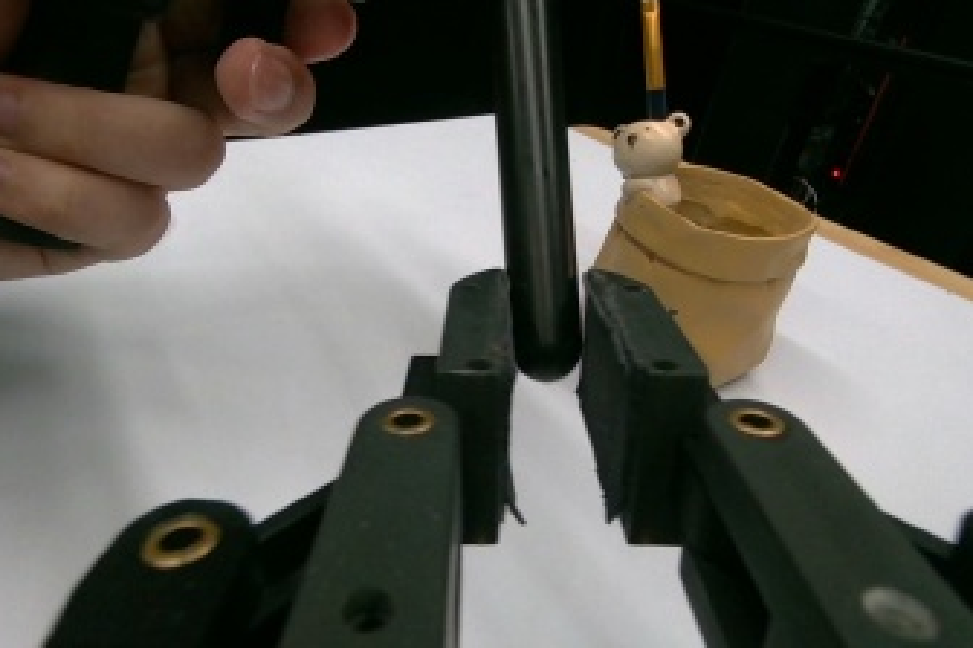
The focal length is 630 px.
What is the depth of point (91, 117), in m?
0.138
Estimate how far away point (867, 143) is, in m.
1.767
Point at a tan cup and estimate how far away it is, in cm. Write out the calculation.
Position in the image: (716, 250)
Edge pixels: (609, 232), (779, 300)
Apparent size = sqrt((779 - 609)^2 + (300 - 232)^2) = 183 px
True size: about 7.2 cm
Distance from the camera = focal length * true size / apparent size = 630 * 7.2 / 183 = 24.8 cm
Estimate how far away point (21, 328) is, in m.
0.258
